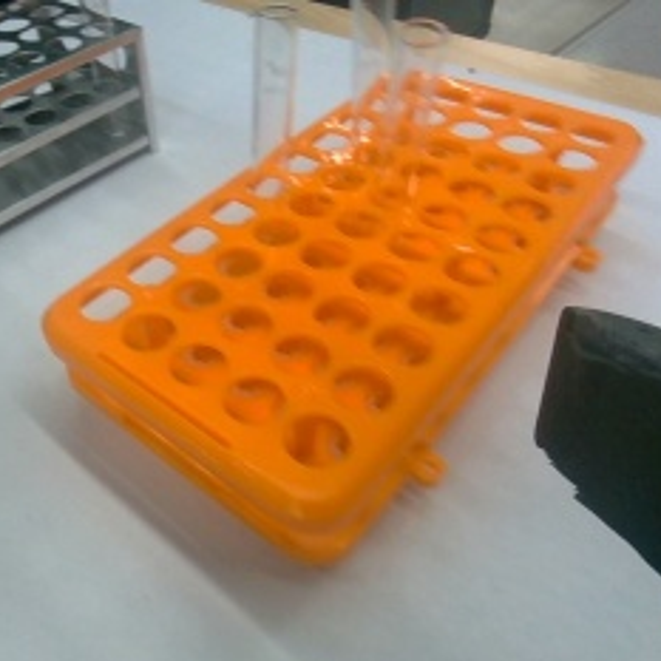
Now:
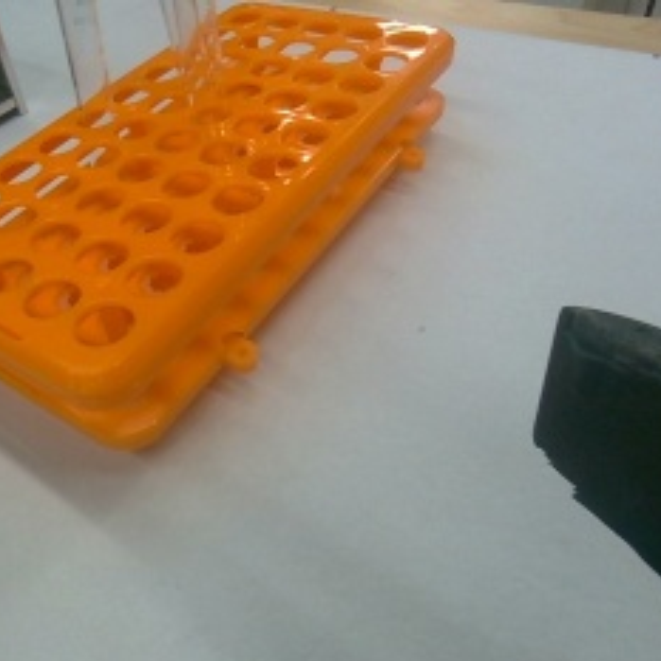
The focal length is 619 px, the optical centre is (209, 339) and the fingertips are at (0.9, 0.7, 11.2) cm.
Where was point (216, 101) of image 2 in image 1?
[395, 181]
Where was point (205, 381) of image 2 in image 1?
[389, 493]
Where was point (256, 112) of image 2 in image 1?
[441, 199]
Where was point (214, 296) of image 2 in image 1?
[423, 416]
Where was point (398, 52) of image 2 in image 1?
[584, 146]
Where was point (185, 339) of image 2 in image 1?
[392, 458]
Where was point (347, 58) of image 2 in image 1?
[530, 146]
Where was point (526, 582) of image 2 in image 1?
out of view
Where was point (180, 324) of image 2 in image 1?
[393, 446]
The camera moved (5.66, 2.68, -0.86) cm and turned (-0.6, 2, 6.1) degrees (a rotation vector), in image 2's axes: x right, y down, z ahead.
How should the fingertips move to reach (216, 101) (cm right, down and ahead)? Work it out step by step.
Match in image 1: (395, 181)
Lens distortion: small
With the camera's turn undone = (395, 181) rotated by (0.6, -2, -6.1) degrees = (354, 158)
Shift in x = 354 - 216 = 138 px
Pixels from centre = 354 - 209 = 145 px
Depth = (focal length · move right - pixels from centre · move ahead) / shift = (619 · 5.66 - 145 · (-0.86)) / 138 = (3503.54 - (-124.7)) / 138 = 3628.24 / 138 = 26.3 cm
Right of the camera = (x - centre x) · depth / focal length = (216 - 209) · 26.3 / 619 = 0.3 cm
Down from the camera = (y - centre y) · depth / focal length = (101 - 339) · 26.3 / 619 = -10.1 cm
Offset = (right, down, depth) - fingertips = (0.3, -10.1, 26.3) - (0.9, 0.7, 11.2) = (-0.6, -10.8, 15.1) cm
Would the fingertips close on that exact spot? no
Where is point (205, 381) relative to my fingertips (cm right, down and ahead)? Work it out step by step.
Match in image 1: (389, 493)
Lens distortion: small
With the camera's turn undone = (389, 493) rotated by (0.6, -2, -6.1) degrees = (380, 466)
Shift in x = 380 - 205 = 175 px
Pixels from centre = 380 - 209 = 171 px
Depth = (focal length · move right - pixels from centre · move ahead) / shift = (619 · 5.66 - 171 · (-0.86)) / 175 = (3503.54 - (-147.06)) / 175 = 3650.6 / 175 = 20.9 cm
Right of the camera = (x - centre x) · depth / focal length = (205 - 209) · 20.9 / 619 = -0.1 cm
Down from the camera = (y - centre y) · depth / focal length = (381 - 339) · 20.9 / 619 = 1.4 cm
Offset = (right, down, depth) - fingertips = (-0.1, 1.4, 20.9) - (0.9, 0.7, 11.2) = (-1.0, 0.7, 9.7) cm
Would the fingertips close on that exact spot? no
